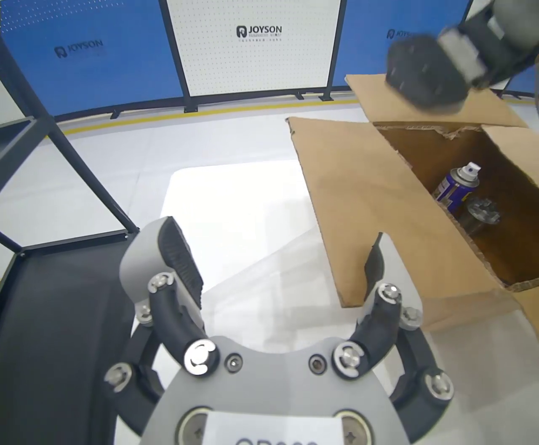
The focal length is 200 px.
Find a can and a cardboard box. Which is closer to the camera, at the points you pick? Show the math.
Can: at (461, 181), depth ≈ 28.4 cm
Cardboard box: at (371, 178), depth ≈ 19.0 cm
Depths: 19.0 < 28.4
Answer: cardboard box
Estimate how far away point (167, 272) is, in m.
0.081
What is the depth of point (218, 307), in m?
0.273
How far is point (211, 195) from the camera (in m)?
0.402
